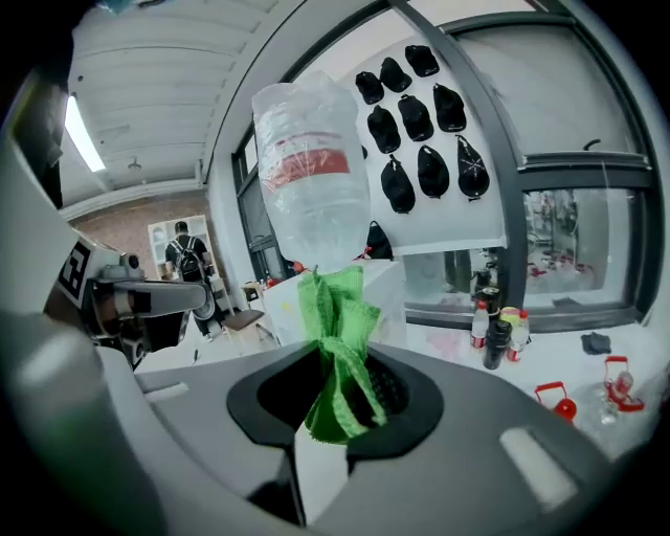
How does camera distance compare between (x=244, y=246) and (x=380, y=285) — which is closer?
(x=380, y=285)

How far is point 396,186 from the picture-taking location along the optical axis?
665 mm

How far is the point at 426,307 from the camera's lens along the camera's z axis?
871mm

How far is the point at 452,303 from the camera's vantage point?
0.798 meters

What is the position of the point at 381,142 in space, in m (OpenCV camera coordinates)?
(0.229, -0.626, 0.681)

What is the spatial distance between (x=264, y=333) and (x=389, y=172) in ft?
6.789

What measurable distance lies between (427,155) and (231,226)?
2.399m

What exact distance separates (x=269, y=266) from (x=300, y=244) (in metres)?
1.985

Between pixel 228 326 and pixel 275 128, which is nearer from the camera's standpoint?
pixel 275 128

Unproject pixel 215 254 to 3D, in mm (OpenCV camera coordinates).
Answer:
(-2310, -177, 2554)

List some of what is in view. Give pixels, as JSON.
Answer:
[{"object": "green cloth", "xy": [333, 352]}]

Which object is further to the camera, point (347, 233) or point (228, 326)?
point (228, 326)

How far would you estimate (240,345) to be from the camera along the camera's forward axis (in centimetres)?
139.9

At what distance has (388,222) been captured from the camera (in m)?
0.827

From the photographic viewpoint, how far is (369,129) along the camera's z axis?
26.43 inches

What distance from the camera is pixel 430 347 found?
1.960 ft

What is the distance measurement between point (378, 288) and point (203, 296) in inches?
84.42

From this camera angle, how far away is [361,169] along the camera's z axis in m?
0.336
